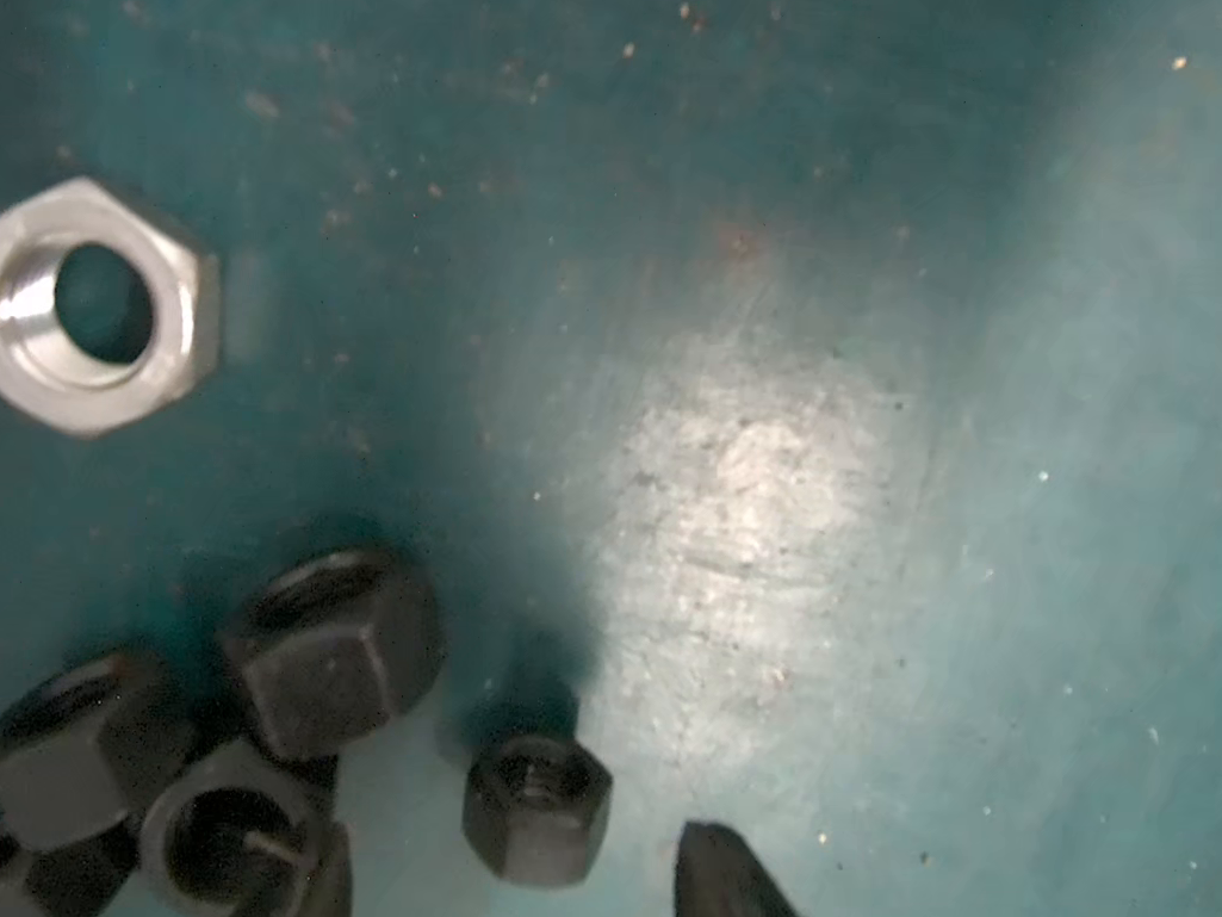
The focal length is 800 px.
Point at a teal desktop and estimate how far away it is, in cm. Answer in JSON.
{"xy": [931, 99], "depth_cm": 9.9}
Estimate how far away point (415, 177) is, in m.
0.094
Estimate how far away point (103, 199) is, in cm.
8.2
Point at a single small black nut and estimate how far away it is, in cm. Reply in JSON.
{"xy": [534, 811], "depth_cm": 10.0}
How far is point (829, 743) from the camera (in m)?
0.118
